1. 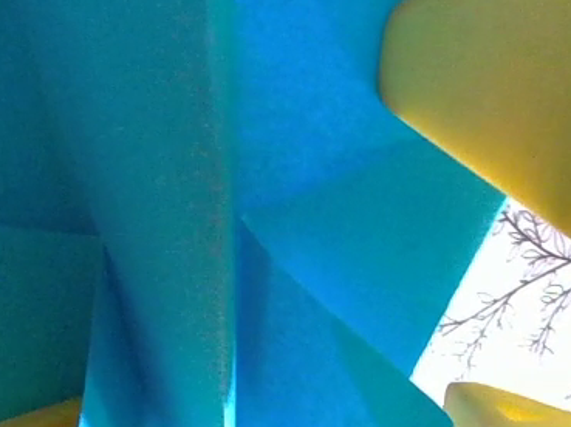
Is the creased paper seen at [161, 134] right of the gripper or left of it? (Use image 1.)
Left
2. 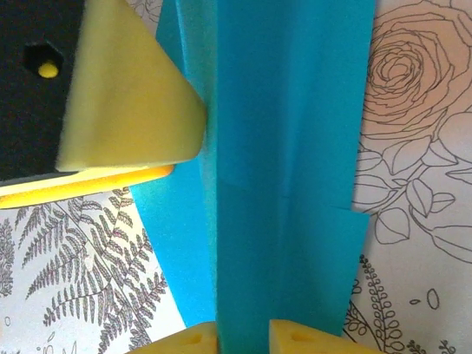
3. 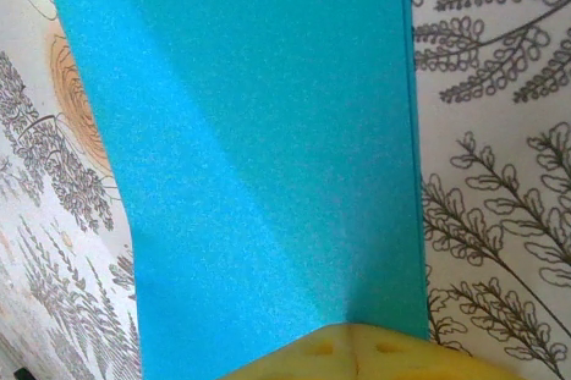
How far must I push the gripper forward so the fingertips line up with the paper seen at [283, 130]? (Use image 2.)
Approximately 0.024 meters
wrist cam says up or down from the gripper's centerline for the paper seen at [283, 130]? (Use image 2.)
Up
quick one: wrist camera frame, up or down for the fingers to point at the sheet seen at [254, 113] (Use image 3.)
Up
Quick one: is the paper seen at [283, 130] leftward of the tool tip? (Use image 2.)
No
